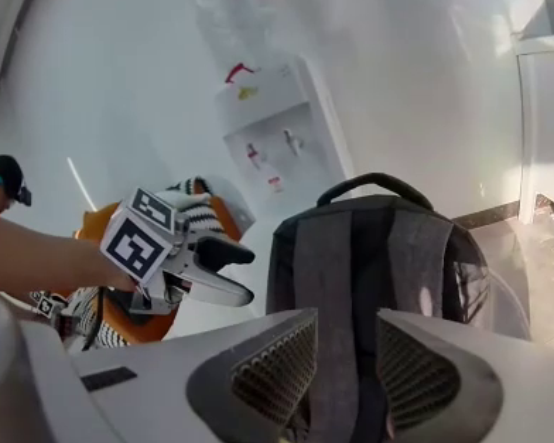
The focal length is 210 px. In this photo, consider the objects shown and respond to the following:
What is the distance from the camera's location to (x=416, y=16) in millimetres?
414

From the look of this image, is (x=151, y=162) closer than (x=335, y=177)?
No

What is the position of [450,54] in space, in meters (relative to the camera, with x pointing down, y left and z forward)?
(-0.575, -0.541, 0.432)

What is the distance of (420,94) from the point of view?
1.785 feet

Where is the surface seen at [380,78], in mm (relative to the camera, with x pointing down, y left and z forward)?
(-489, -323, 568)

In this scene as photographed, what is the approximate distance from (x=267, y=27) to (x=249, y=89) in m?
0.18

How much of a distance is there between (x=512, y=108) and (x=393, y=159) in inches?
21.29

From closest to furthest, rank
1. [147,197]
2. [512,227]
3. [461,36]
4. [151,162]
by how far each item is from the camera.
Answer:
[147,197]
[461,36]
[512,227]
[151,162]

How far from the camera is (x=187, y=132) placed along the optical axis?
920 mm

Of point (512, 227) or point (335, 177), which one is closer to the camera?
point (335, 177)

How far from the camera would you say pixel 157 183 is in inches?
44.78

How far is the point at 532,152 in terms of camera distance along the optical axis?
41.0 cm

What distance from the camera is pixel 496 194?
1.946ft

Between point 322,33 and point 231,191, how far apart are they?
0.74 m

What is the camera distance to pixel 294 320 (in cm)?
10.1

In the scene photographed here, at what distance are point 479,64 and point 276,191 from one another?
838 mm

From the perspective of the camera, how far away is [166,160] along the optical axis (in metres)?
1.04
